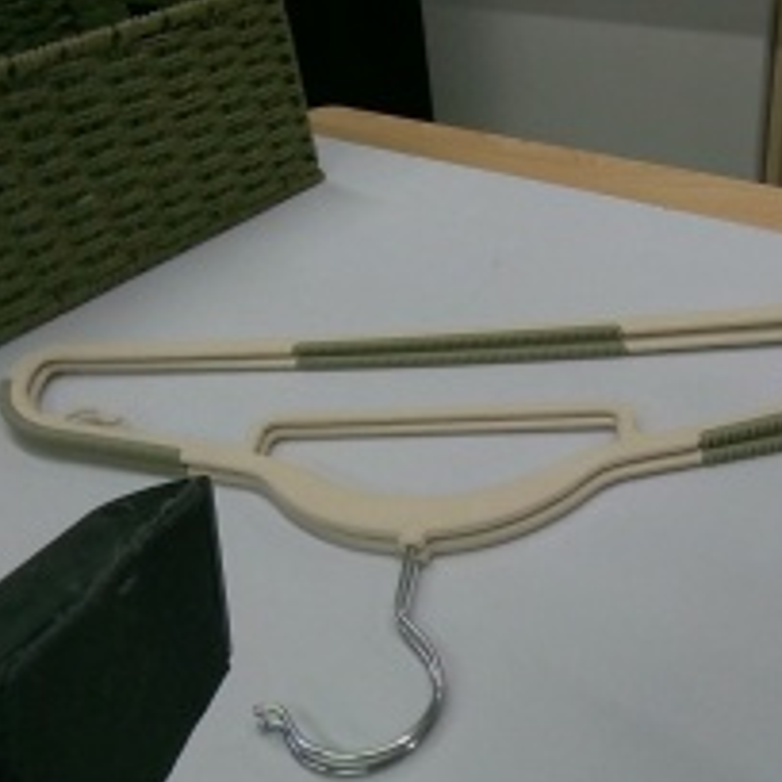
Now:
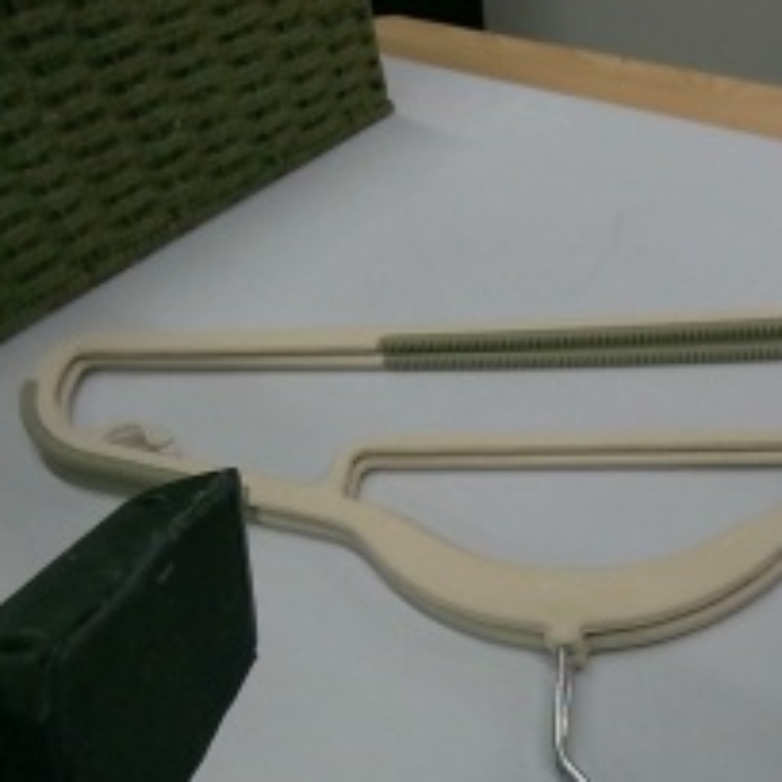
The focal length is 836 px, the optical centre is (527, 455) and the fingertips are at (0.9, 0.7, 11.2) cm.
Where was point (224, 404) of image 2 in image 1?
[166, 394]
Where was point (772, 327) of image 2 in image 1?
[599, 332]
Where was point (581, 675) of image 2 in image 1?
[425, 569]
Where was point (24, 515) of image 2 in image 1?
out of view
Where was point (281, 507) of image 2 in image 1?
[206, 464]
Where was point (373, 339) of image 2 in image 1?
[289, 345]
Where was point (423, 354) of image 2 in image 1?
[328, 357]
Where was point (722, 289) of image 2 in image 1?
[569, 307]
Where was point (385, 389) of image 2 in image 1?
[296, 382]
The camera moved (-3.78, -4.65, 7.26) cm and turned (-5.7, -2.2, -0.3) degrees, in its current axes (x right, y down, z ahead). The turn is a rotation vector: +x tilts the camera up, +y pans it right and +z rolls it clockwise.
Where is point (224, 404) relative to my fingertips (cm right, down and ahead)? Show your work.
Match in image 1: (166, 394)
Lens distortion: small
With the camera's turn undone = (166, 394) rotated by (5.7, 2.2, 0.3) degrees = (200, 309)
Parallax in y = 309 - 404 = -95 px
Pixels from centre = 309 - 455 = -146 px
Depth = (focal length * move down - pixels from centre * move ahead) / parallax = (836 * (-4.65) - (-146) * 7.26) / (-95) = (-3887.4 - (-1059.96)) / (-95) = -2827.44 / (-95) = 29.8 cm
Right of the camera = (x - centre x) * depth / focal length = (224 - 527) * 29.8 / 836 = -10.8 cm
Down from the camera = (y - centre y) * depth / focal length = (404 - 455) * 29.8 / 836 = -1.8 cm
From the fingertips = (right, down, depth) - fingertips = (-10.8, -1.8, 29.8) - (0.9, 0.7, 11.2) = (-11.7, -2.5, 18.6) cm
Between the fingers? no
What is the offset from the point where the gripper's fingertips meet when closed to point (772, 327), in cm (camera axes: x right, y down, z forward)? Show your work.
Match in image 1: (599, 332)
Lens distortion: small
With the camera's turn undone = (599, 332) rotated by (5.7, 2.2, 0.3) degrees = (634, 245)
Parallax in x = 634 - 772 = -138 px
Pixels from centre = 634 - 527 = 107 px
Depth = (focal length * move right - pixels from centre * move ahead) / parallax = (836 * (-3.78) - 107 * 7.26) / (-138) = (-3160.08 - 776.82) / (-138) = -3936.9 / (-138) = 28.5 cm
Right of the camera = (x - centre x) * depth / focal length = (772 - 527) * 28.5 / 836 = 8.4 cm
Down from the camera = (y - centre y) * depth / focal length = (327 - 455) * 28.5 / 836 = -4.4 cm
From the fingertips = (right, down, depth) - fingertips = (8.4, -4.4, 28.5) - (0.9, 0.7, 11.2) = (7.5, -5.1, 17.3) cm
Between the fingers? no
